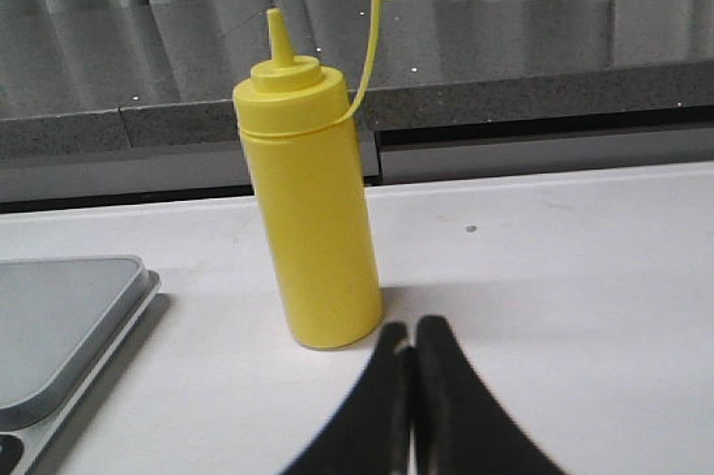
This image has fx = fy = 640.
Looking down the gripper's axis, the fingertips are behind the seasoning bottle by 227 mm.
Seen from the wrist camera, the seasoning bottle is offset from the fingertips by 65 mm left.
